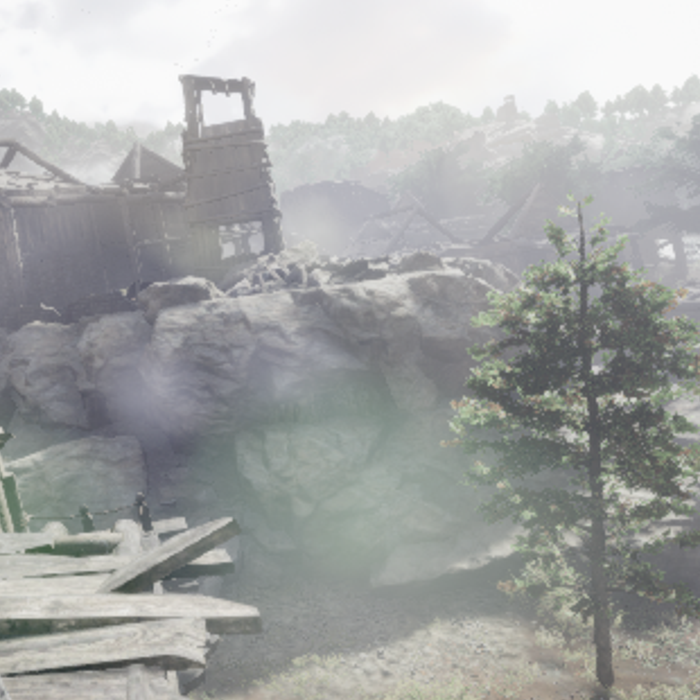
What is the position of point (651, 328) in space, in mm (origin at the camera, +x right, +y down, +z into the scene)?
(4752, -402, 12559)

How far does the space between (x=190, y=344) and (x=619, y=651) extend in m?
12.6

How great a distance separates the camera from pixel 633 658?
14.4 meters

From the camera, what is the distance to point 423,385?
19.7 metres

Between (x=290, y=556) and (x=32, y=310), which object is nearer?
(x=290, y=556)

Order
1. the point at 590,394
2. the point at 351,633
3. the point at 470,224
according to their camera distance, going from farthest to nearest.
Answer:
the point at 470,224, the point at 351,633, the point at 590,394

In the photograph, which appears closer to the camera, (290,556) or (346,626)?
(346,626)

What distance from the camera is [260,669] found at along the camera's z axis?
14.0 meters

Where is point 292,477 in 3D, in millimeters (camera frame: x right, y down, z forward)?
(-1511, 3057, 17801)

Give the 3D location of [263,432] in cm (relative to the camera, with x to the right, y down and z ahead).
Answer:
(-243, 216, 1936)

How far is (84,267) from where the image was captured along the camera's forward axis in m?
32.9

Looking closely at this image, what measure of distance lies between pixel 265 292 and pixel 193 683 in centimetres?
1434

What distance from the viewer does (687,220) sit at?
49415 mm

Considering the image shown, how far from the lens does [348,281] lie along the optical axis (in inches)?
869

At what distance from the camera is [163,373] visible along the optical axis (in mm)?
20208

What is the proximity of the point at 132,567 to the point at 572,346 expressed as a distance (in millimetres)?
8710

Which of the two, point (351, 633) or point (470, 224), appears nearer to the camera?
point (351, 633)

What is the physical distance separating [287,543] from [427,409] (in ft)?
16.4

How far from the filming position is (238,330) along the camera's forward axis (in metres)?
20.4

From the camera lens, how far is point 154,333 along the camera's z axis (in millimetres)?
20742

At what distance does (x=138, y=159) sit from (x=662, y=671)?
37.0m

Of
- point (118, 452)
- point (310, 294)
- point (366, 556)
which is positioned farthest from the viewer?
point (310, 294)

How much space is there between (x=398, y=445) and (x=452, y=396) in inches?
92.2
